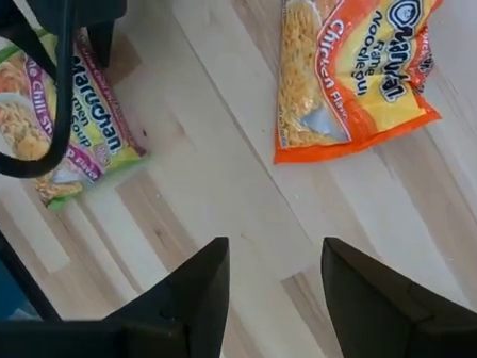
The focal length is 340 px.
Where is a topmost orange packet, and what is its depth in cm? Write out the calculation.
Pixel: (358, 63)
Opposite edges: (280, 81), (424, 81)
Size in the image = 424 - 280 = 144 px
Real size ~ 9.7 cm
Depth = focal length * real size / size in the image = 340 * 9.7 / 144 = 22.9 cm
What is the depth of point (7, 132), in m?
0.296
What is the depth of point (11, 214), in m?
0.351
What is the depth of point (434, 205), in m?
0.273
